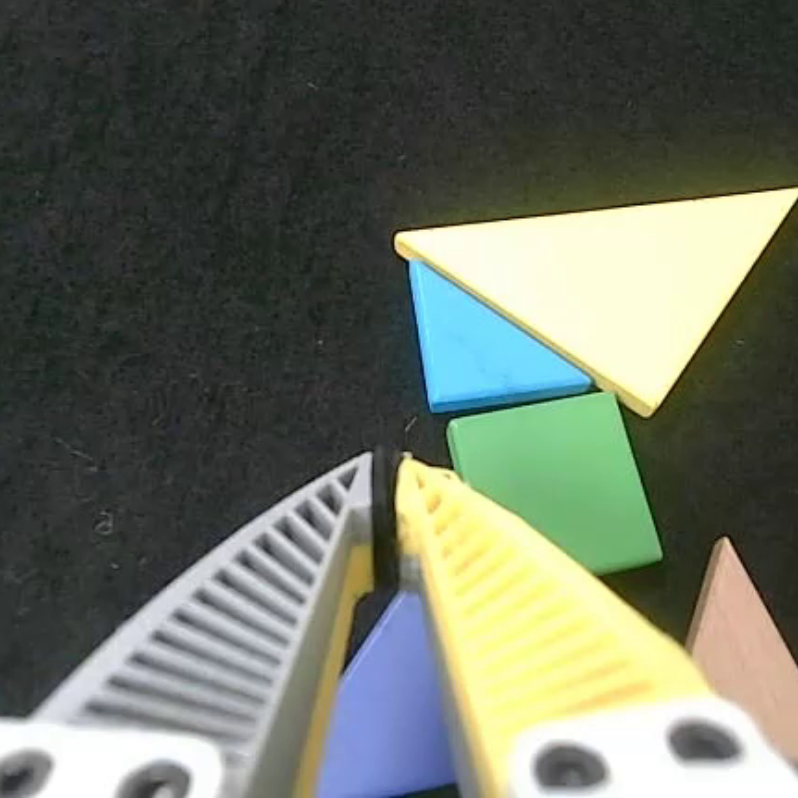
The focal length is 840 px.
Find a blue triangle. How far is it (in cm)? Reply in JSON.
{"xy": [478, 356], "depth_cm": 17.8}
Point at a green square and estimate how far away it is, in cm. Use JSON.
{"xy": [556, 480], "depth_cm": 16.7}
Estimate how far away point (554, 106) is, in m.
0.216
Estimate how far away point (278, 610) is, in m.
0.096
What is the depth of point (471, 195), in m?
0.204
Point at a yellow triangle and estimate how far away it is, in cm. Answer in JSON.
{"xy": [606, 280], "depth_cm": 18.6}
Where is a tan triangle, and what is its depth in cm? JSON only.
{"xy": [763, 660], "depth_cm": 15.6}
